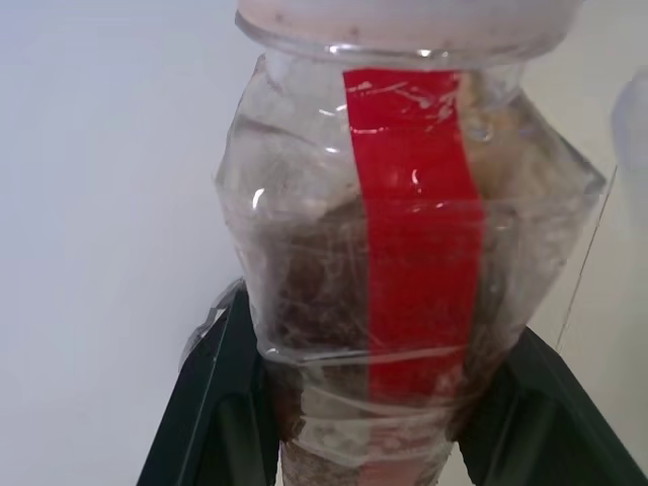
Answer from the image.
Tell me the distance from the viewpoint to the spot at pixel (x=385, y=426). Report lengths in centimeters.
~6 centimeters

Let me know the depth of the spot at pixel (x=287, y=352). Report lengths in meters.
~0.06 meters

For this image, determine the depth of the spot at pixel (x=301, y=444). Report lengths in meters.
~0.07 meters

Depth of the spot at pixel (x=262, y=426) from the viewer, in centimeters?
~6 centimeters

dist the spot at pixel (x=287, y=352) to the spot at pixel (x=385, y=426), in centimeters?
~2 centimeters

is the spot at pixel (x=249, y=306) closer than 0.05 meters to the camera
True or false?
false

